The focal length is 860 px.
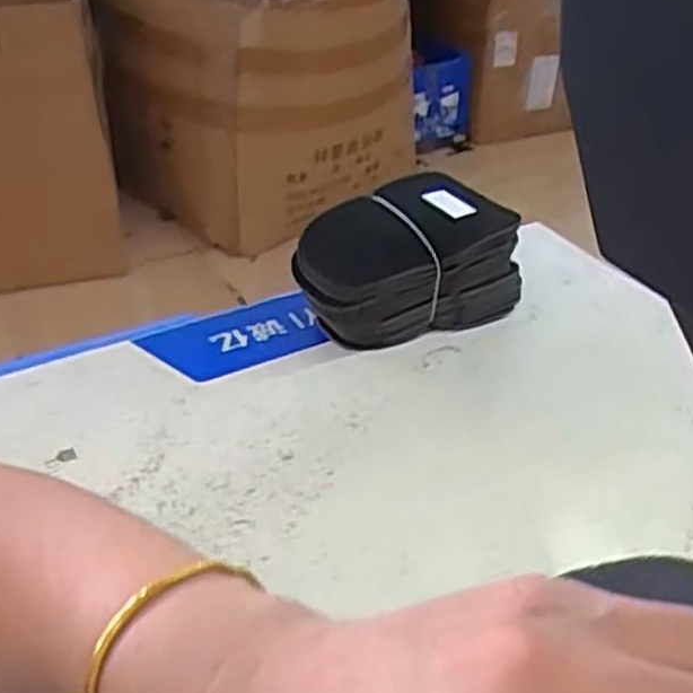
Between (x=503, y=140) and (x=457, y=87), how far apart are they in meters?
0.233

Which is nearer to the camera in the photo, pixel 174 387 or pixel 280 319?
pixel 174 387

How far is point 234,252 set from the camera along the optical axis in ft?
7.396

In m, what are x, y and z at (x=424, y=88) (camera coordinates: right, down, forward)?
(0.253, -0.819, 2.742)

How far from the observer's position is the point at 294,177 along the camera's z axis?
2.195m

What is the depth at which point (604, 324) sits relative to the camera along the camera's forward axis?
648 millimetres

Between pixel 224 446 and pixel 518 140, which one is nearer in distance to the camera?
pixel 224 446

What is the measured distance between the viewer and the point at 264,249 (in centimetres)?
225.8

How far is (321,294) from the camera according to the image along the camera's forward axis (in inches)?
22.72

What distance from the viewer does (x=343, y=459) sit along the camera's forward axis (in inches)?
21.26

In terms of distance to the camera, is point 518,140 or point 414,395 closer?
point 414,395

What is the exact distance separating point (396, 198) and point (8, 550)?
0.399 metres

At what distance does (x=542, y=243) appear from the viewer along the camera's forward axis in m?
0.740

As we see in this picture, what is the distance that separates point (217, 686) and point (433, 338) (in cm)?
46.3

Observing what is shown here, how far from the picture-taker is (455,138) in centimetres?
283.5

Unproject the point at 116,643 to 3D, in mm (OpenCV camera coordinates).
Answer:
(-58, 76, 220)

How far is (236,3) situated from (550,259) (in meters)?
1.404

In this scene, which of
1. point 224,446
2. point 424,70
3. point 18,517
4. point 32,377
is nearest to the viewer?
point 18,517

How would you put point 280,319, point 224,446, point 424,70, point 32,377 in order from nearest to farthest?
point 224,446 < point 32,377 < point 280,319 < point 424,70

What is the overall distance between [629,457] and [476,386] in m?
0.120

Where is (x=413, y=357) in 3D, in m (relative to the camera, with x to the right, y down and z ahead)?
(0.050, 0.008, 0.631)

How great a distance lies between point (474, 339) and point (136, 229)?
1.876m

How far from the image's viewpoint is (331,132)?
2183 millimetres
